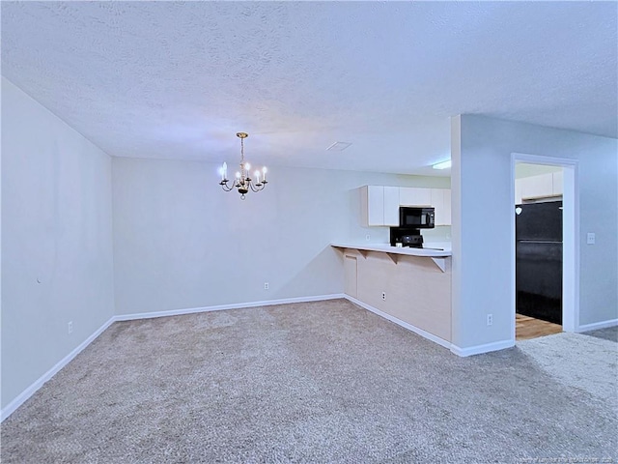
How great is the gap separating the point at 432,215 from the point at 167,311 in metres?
4.83

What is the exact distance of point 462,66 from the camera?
197 centimetres

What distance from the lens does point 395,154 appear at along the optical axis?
425 cm

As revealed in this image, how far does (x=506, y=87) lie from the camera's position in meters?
2.29

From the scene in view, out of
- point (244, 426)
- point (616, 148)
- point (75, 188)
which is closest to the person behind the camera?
point (244, 426)

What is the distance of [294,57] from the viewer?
1845 mm

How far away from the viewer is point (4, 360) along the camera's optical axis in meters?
2.00

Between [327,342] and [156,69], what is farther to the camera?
[327,342]

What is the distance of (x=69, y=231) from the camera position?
295 cm

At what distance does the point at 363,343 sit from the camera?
321 cm

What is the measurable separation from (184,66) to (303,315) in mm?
3407

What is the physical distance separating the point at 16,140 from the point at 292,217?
3.51 meters

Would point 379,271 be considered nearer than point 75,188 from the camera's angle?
No

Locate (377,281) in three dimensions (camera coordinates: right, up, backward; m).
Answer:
(1.01, -0.74, -4.36)

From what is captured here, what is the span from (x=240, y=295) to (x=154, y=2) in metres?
4.09

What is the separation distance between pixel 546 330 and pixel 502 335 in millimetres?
1128

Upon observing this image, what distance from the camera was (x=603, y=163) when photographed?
3607 millimetres

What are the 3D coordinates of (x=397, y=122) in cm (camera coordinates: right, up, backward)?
(91, 112, -302)

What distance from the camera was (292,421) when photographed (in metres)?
1.91

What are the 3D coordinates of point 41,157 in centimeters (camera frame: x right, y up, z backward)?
(-227, 64, -250)

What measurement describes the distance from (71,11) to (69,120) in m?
1.81

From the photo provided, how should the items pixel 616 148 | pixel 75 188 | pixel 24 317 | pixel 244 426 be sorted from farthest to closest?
pixel 616 148, pixel 75 188, pixel 24 317, pixel 244 426

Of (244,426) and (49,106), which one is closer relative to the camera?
(244,426)
